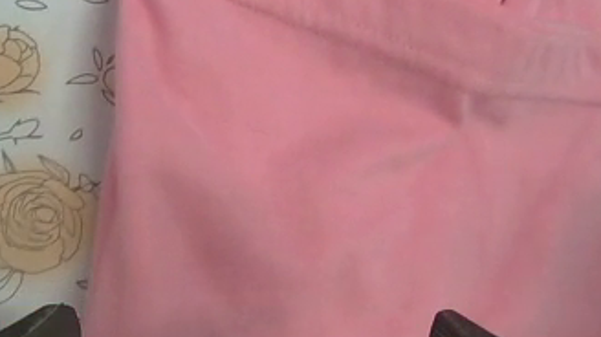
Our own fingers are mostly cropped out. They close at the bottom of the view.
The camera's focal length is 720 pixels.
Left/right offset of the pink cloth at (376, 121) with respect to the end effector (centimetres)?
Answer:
3.7 centimetres right.
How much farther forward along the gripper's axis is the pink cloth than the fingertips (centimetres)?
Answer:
8.3 centimetres.
